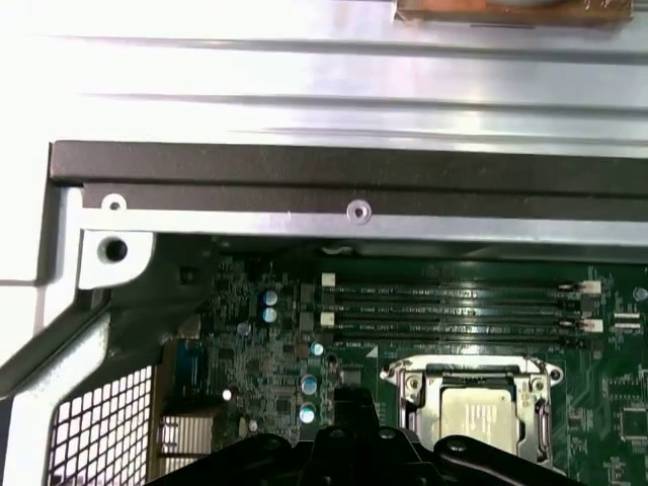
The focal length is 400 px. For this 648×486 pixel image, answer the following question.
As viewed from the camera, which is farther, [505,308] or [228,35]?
[228,35]

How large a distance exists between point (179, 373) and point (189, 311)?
0.064 m

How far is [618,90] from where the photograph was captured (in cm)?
27.0

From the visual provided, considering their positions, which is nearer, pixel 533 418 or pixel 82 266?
pixel 82 266

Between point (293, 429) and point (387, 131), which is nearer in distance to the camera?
point (293, 429)

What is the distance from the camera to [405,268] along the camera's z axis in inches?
9.02

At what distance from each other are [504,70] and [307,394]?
245 millimetres

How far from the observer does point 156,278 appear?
0.118m

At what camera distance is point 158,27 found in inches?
10.29

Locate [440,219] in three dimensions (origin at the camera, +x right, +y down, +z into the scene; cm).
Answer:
(2.4, -0.6, 8.2)

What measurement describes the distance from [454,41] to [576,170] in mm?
226

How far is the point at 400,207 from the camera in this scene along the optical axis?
3.23 inches

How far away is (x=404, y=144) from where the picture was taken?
0.266m

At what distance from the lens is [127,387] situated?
0.161m

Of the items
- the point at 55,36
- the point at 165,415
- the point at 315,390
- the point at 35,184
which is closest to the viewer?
the point at 35,184

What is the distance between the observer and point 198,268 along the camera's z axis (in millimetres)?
159

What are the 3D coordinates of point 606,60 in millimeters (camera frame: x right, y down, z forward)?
(193, -128, 270)

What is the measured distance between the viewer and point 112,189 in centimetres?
8.1

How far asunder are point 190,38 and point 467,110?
0.622ft

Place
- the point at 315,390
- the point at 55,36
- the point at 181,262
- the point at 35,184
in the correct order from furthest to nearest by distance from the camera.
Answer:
the point at 55,36 > the point at 315,390 > the point at 181,262 > the point at 35,184

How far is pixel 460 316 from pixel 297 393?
0.331 feet

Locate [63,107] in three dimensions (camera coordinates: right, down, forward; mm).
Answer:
(-169, -91, 257)

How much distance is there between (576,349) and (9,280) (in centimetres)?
25.5
